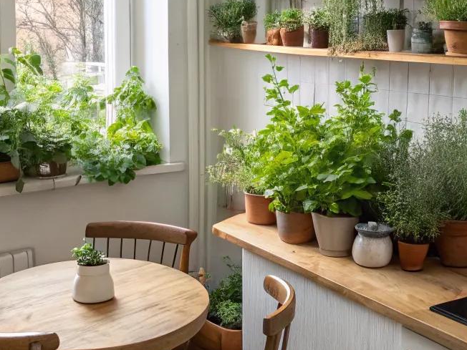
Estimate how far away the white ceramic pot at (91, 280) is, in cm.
235.0
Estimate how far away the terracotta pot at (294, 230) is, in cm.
262.7
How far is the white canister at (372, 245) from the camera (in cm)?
234.6
